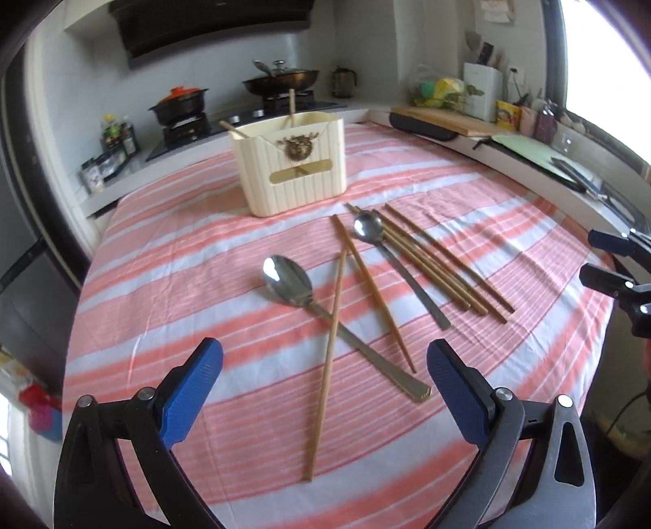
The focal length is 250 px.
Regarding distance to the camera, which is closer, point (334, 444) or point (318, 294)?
point (334, 444)

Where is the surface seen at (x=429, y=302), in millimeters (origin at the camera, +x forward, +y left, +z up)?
(230, -104, -33)

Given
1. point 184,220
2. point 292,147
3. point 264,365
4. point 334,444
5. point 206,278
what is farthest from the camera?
point 184,220

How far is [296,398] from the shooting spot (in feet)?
0.580

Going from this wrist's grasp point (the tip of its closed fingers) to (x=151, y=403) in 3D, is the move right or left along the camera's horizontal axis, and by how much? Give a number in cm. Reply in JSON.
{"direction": "left", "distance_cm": 5.5}

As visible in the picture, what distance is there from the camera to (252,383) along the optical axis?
0.615 feet

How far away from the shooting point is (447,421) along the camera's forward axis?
0.478 feet

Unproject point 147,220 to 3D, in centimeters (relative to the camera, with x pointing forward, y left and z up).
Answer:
(41.0, 35.3, 9.9)

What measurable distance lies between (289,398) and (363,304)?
0.111 meters

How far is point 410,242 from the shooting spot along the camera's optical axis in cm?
29.8

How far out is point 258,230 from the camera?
0.342 m

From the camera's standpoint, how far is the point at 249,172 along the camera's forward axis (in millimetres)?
319

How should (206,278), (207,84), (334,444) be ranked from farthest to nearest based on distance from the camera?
1. (207,84)
2. (206,278)
3. (334,444)

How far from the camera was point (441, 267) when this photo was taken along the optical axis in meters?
0.263

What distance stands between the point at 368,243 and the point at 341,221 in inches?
2.27

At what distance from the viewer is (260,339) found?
218 millimetres

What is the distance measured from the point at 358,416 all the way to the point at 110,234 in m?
0.580

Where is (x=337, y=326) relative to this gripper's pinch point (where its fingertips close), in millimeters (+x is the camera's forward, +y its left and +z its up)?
(92, -14, -17)

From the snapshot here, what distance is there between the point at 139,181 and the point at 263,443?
751 millimetres

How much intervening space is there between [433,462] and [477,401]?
11.5 cm

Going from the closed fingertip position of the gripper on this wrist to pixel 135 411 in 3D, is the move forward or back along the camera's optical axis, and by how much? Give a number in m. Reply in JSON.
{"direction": "back", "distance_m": 0.078}

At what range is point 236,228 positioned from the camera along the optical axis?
350mm

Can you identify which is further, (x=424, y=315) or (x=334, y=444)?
(x=424, y=315)

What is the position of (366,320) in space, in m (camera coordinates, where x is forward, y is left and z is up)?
(0.224, -0.040, -0.046)

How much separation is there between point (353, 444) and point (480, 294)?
190mm

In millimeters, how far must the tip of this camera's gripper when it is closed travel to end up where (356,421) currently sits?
85

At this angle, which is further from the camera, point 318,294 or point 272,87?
point 272,87
